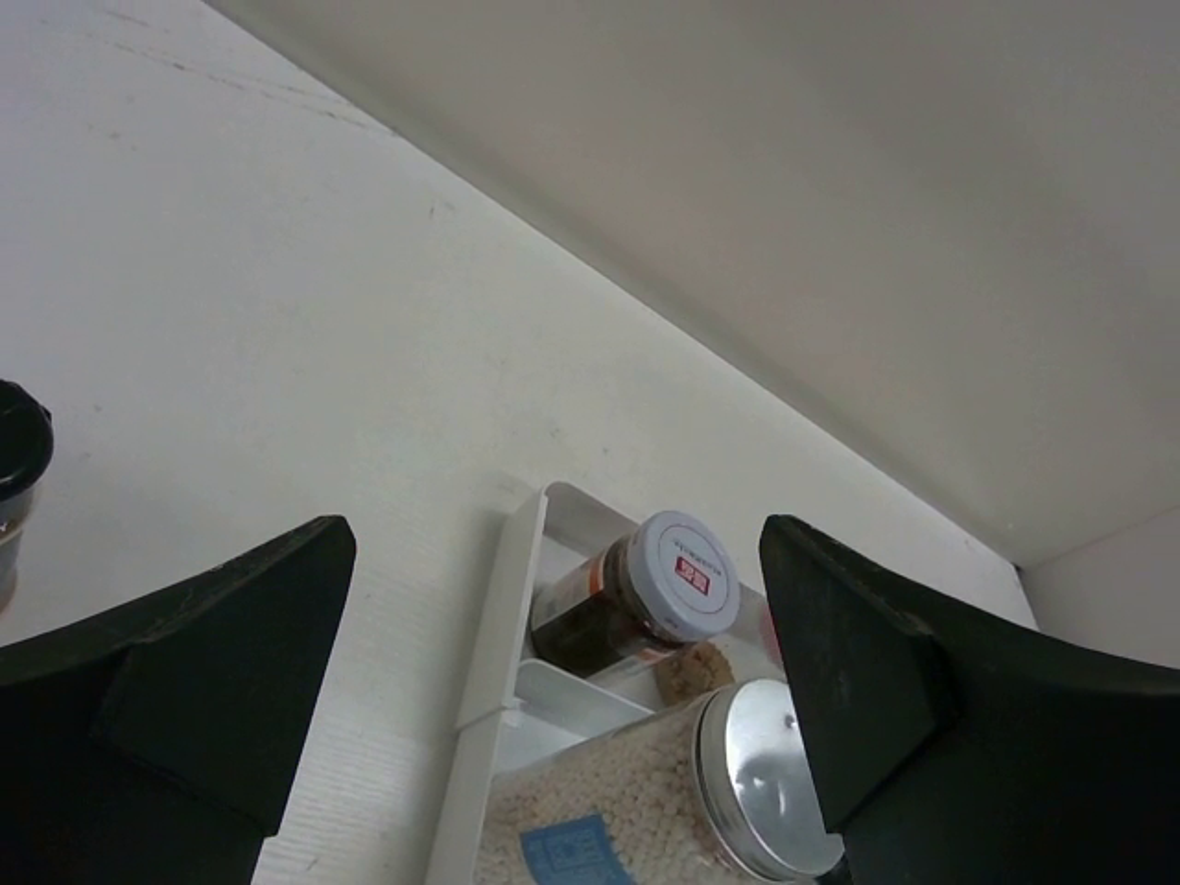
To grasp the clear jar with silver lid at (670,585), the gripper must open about 2in.
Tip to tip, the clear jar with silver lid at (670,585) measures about 4in.
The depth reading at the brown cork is 17in.
